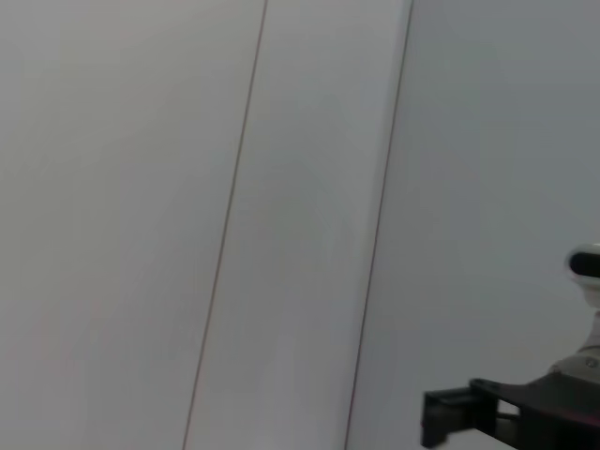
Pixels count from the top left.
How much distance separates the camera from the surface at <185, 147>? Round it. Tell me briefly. Estimated at 0.56 metres.
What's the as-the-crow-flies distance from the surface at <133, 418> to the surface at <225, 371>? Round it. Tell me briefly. Around 0.13 metres.
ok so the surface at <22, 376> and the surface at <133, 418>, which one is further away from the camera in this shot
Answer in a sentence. My answer is the surface at <133, 418>.
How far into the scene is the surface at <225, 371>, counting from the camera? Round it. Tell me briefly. 0.64 metres, roughly.
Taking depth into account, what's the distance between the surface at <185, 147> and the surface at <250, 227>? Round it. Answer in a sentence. I get 0.14 metres.
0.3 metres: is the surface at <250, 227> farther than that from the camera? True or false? true
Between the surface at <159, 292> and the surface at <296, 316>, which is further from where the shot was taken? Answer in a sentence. The surface at <296, 316>, it's more distant.
